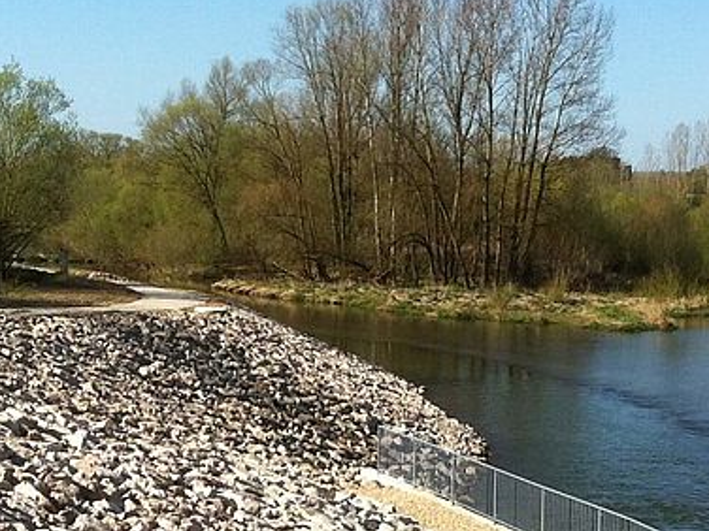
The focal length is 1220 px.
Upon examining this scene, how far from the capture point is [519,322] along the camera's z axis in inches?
1770

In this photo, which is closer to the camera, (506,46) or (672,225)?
(506,46)

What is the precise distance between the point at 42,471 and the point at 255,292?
40343 millimetres

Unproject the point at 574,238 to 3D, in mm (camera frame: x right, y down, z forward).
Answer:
(10256, -1294, 58419)

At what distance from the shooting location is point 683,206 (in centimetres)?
6464

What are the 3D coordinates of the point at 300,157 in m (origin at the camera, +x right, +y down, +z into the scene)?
(-2.62, -5.22, 58.77)

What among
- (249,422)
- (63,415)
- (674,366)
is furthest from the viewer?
(674,366)

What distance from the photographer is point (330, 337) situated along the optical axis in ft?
121

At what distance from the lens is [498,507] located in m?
14.9

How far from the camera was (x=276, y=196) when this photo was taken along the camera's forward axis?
5701 centimetres

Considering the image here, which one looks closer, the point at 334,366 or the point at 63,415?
the point at 63,415

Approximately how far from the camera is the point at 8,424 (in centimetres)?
1330

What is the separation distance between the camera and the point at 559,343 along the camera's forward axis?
38.9 metres

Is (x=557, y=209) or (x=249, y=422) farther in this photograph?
(x=557, y=209)

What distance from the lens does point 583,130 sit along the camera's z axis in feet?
175

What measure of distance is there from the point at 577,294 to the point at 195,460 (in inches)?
1545

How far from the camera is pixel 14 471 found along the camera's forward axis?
10.8 metres

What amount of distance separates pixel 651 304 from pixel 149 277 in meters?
22.4

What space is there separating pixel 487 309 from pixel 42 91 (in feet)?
59.9

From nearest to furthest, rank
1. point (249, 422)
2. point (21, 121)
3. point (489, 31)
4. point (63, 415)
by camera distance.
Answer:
point (63, 415) → point (249, 422) → point (21, 121) → point (489, 31)

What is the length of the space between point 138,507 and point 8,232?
29.6 meters

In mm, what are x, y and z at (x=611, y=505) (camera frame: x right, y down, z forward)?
(3547, 3334, 17314)

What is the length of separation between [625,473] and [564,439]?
9.17ft
